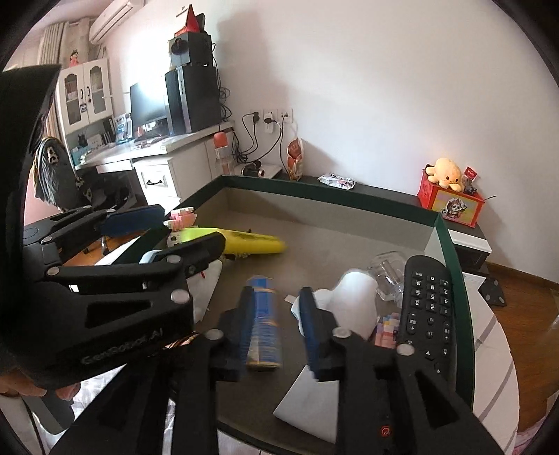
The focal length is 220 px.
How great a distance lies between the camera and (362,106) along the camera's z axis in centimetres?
84.3

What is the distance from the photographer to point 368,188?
1.032 m

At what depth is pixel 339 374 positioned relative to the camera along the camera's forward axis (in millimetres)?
66

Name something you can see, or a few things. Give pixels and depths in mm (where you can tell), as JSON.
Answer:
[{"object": "clear glass", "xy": [388, 276]}, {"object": "black remote", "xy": [428, 308], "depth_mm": 113}]

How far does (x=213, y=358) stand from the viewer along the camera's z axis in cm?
6.8

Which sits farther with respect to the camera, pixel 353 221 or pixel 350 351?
pixel 353 221

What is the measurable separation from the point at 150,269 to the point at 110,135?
2.443m

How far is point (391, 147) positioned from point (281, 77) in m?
0.672

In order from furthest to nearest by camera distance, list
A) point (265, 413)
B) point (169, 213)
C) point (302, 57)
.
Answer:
point (302, 57), point (169, 213), point (265, 413)

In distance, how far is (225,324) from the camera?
88mm

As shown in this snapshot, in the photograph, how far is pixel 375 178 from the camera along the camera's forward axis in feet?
3.407

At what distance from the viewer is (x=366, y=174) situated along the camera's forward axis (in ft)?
3.443

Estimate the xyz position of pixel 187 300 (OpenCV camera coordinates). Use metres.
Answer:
(-0.032, 0.022, 0.072)

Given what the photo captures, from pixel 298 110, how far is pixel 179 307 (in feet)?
3.804

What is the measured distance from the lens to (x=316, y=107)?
3.079 feet

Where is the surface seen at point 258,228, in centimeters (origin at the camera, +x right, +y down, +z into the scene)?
(-2.1, -1.4, 26.4)

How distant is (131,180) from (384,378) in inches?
91.22

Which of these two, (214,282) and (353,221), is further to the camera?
(353,221)
